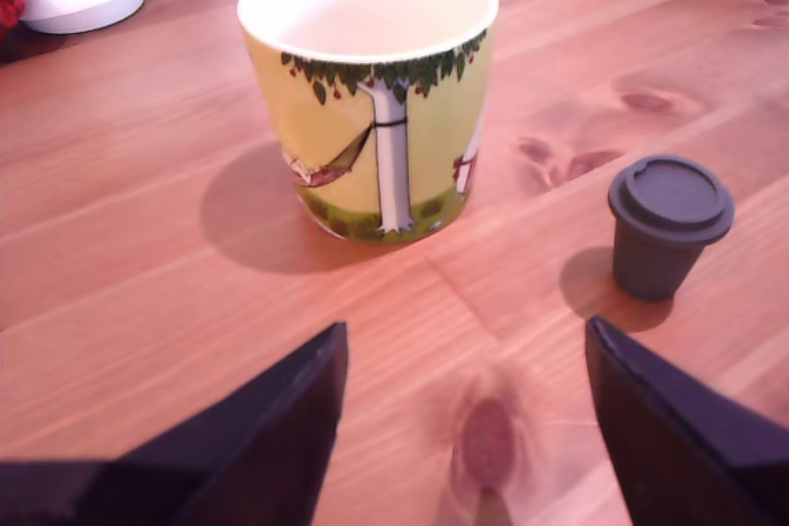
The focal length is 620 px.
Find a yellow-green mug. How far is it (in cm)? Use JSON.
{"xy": [369, 41], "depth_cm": 24.5}
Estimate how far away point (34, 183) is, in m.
0.253
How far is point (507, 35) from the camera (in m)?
0.345
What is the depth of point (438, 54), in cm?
17.7
